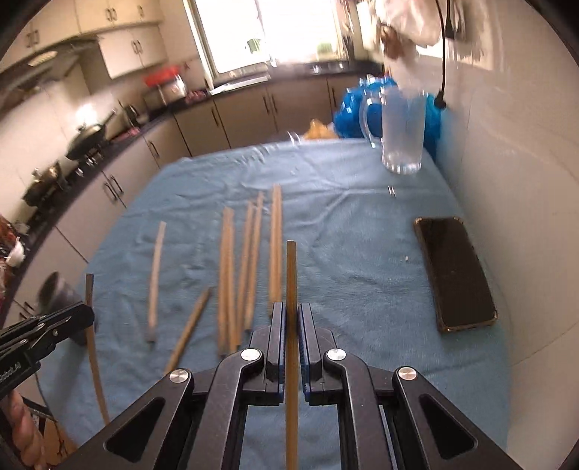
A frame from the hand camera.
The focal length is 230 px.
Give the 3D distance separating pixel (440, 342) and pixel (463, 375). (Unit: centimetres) Roughly 4.6 cm in a straight line.
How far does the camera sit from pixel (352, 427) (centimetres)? About 4.2 cm.
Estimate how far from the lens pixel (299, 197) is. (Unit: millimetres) 368 mm or so.
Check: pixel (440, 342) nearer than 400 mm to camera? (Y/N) Y
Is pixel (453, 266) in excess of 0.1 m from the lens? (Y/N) Y
